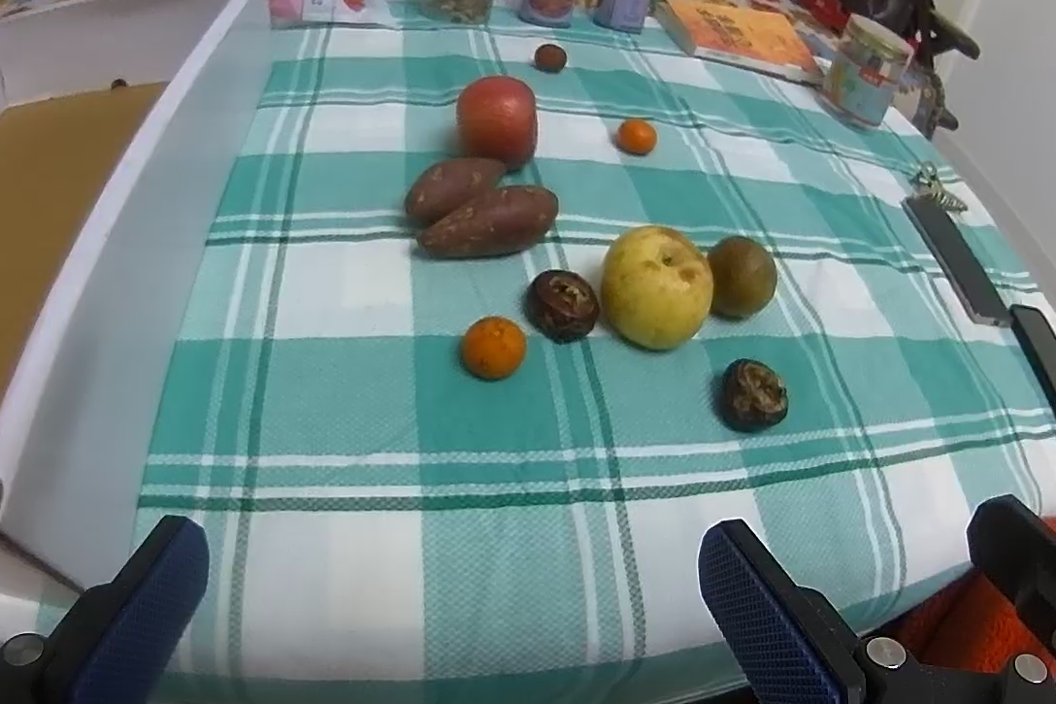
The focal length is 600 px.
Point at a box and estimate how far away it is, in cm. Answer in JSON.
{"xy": [7, 119], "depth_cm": 44.5}
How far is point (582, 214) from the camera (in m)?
0.396
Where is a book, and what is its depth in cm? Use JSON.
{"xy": [761, 40], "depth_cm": 63.0}
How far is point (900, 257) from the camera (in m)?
0.412
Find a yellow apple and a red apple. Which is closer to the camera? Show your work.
Yellow apple: pixel (659, 285), depth ≈ 29.5 cm
Red apple: pixel (497, 111), depth ≈ 37.6 cm
Comparison: 29.5 < 37.6
Closer: yellow apple
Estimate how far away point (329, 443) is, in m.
0.276
